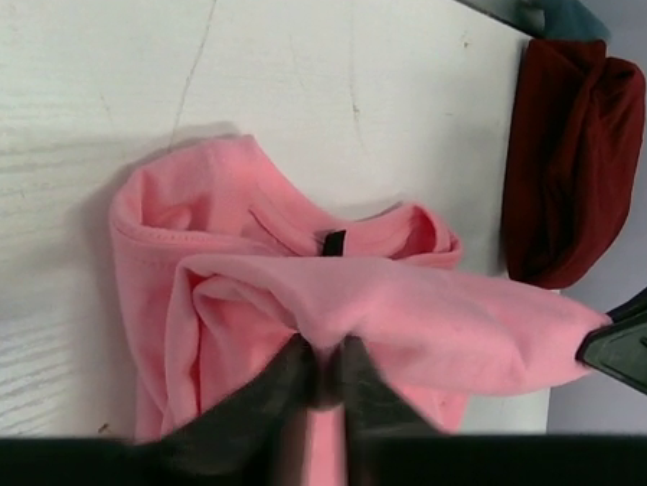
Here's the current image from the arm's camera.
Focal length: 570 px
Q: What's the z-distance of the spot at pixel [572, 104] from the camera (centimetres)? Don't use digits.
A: Forty-three centimetres
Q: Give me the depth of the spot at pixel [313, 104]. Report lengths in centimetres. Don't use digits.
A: Twenty-four centimetres
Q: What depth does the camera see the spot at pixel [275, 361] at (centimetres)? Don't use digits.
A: Twelve centimetres
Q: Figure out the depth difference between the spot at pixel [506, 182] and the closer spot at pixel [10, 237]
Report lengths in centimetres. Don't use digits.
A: Thirty centimetres
